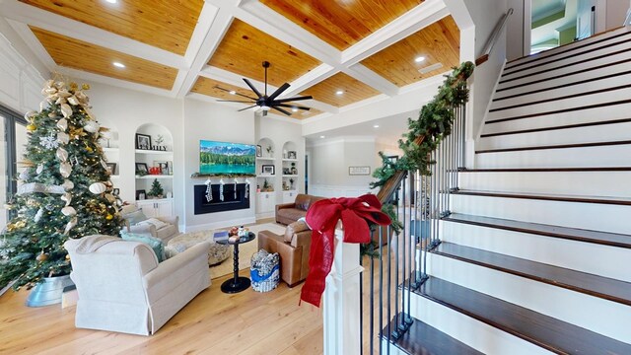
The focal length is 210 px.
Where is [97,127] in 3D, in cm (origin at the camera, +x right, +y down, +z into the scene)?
(-267, -61, 263)

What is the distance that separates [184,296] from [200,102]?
4.53 m

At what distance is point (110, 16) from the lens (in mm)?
2553

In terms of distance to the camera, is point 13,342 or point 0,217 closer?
point 13,342

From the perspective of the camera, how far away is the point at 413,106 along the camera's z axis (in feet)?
15.2

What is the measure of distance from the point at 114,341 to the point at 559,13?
11361 millimetres

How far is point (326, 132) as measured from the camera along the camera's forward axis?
696 cm

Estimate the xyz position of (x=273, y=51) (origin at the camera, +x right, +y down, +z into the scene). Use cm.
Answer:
(-64, -192, 327)

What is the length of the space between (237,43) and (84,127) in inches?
84.6

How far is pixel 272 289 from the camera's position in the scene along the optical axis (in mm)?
2582

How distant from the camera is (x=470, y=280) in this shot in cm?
134

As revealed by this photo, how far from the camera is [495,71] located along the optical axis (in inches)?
124

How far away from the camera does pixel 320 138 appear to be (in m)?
8.35

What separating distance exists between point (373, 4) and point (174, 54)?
3.03 meters

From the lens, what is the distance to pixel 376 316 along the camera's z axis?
2.12m

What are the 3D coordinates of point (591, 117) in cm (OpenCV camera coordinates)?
(241, -52, 188)

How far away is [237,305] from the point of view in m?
2.30

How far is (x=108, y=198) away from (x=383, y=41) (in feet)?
13.2

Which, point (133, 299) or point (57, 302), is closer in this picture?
point (133, 299)

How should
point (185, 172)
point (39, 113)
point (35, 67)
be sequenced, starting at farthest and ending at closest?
point (185, 172) > point (35, 67) > point (39, 113)

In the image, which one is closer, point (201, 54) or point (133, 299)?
point (133, 299)

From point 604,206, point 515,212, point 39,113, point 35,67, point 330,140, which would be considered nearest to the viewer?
point 604,206

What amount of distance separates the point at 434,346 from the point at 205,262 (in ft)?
7.84
